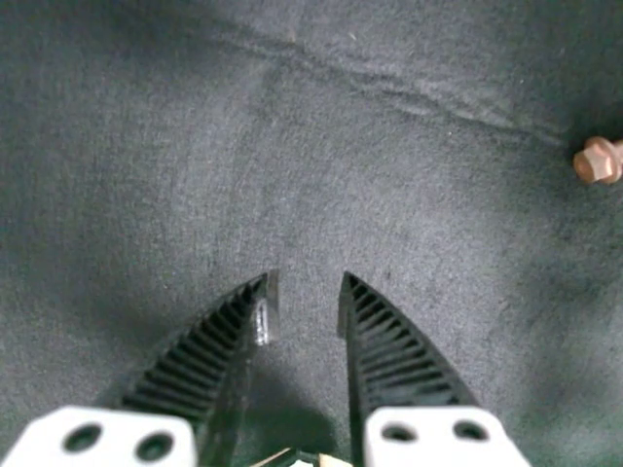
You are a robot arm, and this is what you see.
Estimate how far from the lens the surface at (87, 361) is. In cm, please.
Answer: 23.0
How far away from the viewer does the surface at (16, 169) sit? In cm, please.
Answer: 19.3
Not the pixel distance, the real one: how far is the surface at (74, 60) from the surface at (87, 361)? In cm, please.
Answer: 14.8
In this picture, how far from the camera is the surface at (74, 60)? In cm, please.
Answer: 17.8
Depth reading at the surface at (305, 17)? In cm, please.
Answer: 17.2
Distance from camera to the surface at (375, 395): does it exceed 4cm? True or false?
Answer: true
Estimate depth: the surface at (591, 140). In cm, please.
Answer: 18.5
